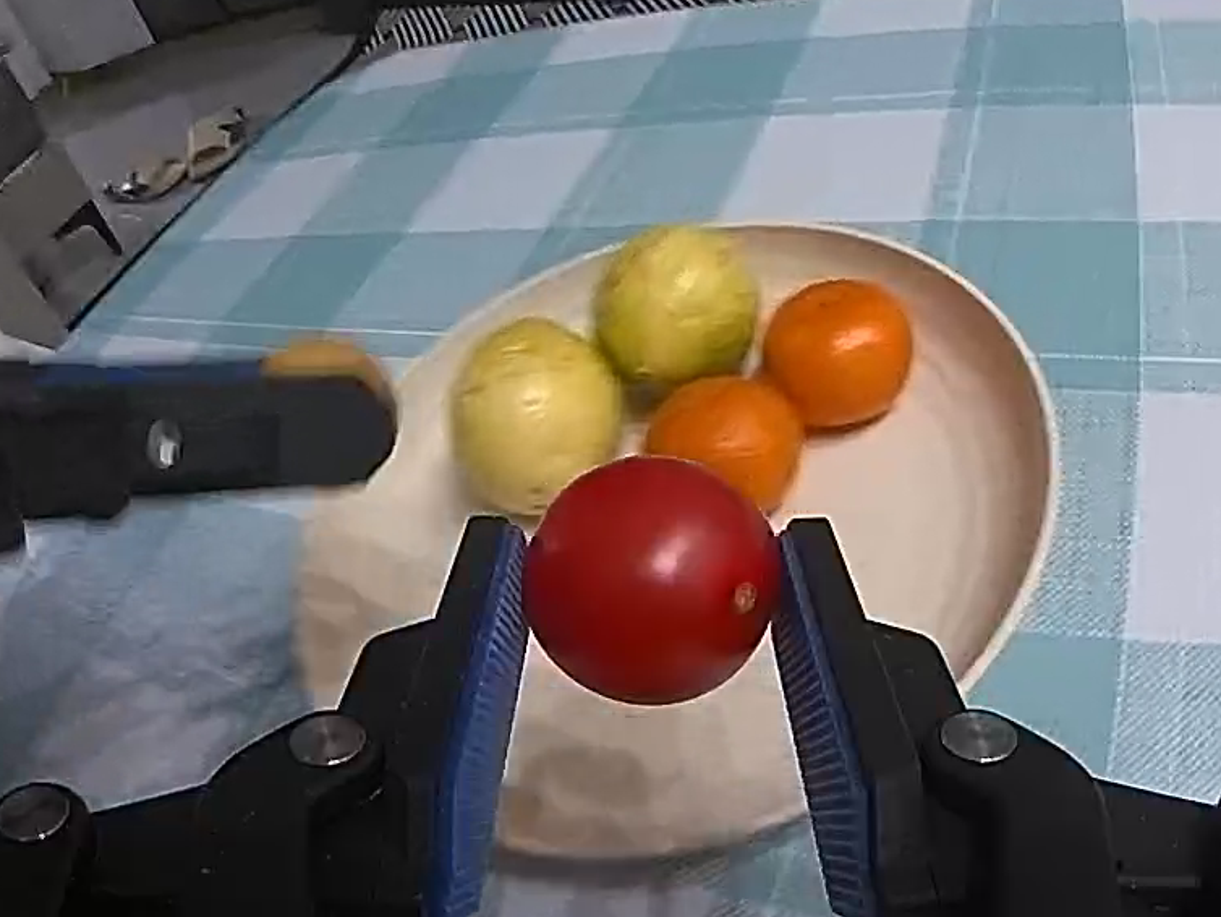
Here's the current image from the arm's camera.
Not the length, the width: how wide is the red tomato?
My estimate is 30 millimetres.
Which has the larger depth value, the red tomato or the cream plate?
the cream plate
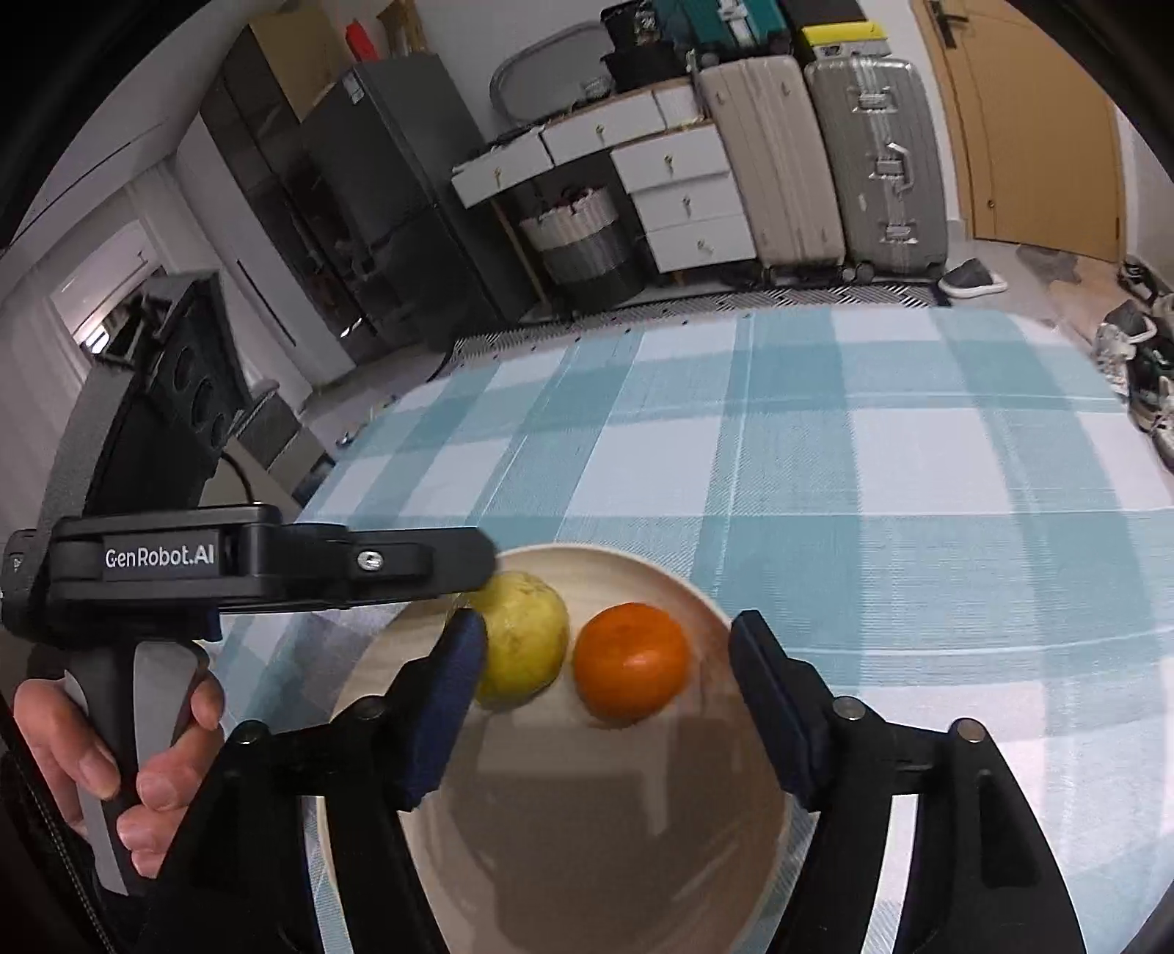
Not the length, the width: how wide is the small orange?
My estimate is 39 millimetres.
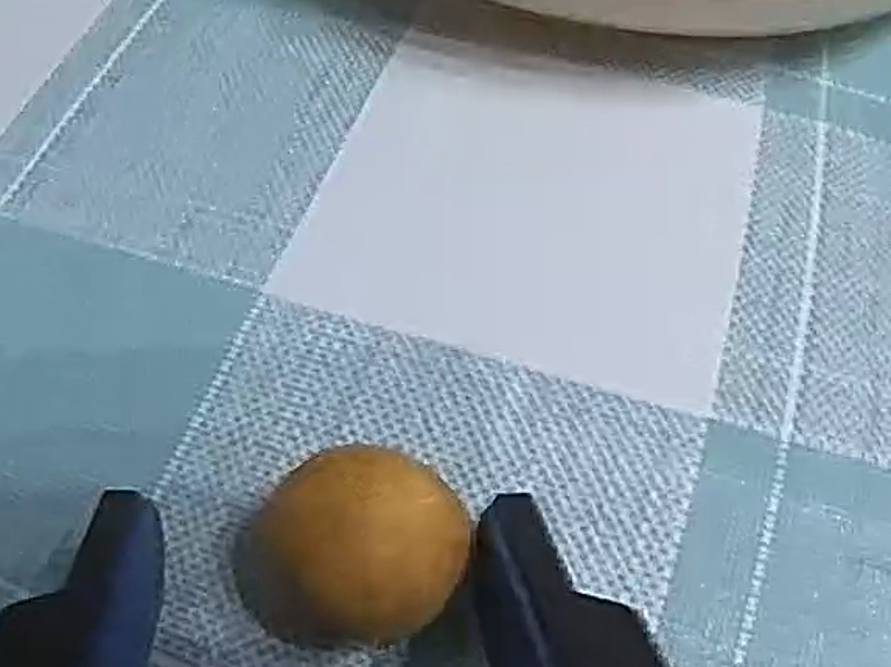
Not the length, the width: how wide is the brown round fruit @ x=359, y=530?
My estimate is 24 millimetres.
